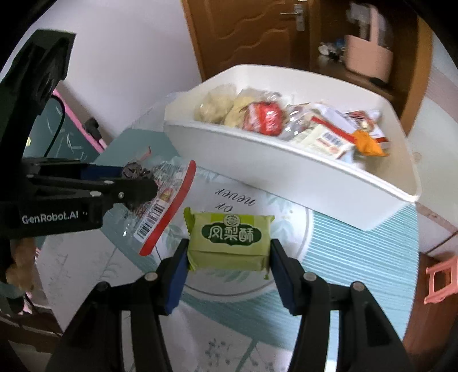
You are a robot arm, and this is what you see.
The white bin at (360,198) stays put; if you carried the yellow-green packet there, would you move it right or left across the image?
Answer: Right
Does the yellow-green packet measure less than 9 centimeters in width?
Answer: Yes
